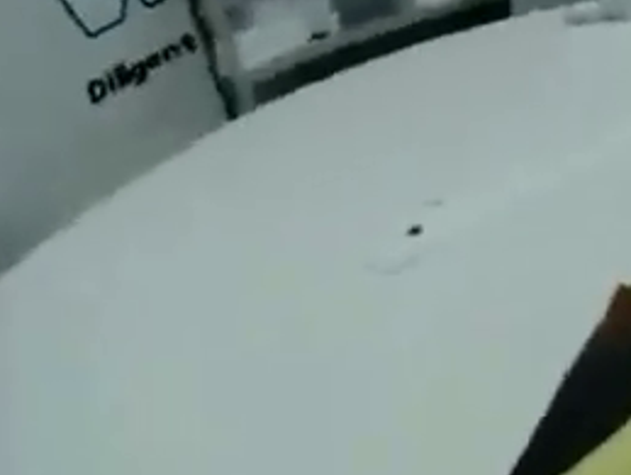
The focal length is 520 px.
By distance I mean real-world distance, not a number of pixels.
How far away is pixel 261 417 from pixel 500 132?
292 mm

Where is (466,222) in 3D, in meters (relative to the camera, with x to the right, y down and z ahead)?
(0.086, -0.009, 0.288)

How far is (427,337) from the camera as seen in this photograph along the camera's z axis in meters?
0.220

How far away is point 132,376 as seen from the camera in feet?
0.986

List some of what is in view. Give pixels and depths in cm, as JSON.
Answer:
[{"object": "white table", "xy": [198, 364], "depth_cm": 27.9}, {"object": "dark panel", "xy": [588, 400], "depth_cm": 15.1}]

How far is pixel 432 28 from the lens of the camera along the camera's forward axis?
247.3 centimetres

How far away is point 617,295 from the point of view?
0.609ft

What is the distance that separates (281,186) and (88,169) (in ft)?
6.872

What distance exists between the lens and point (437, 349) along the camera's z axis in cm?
21.0

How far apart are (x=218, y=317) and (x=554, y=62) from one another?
1.567 ft

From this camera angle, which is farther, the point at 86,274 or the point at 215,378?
the point at 86,274

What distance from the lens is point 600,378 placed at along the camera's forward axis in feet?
0.513

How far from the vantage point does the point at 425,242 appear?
287 millimetres

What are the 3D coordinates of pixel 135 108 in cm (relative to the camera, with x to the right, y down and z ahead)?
(-87.0, -60.8, 226.8)

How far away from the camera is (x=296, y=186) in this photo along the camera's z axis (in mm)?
447

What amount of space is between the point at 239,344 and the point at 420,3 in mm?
2143

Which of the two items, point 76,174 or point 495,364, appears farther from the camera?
point 76,174

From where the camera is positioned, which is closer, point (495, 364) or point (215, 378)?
point (495, 364)
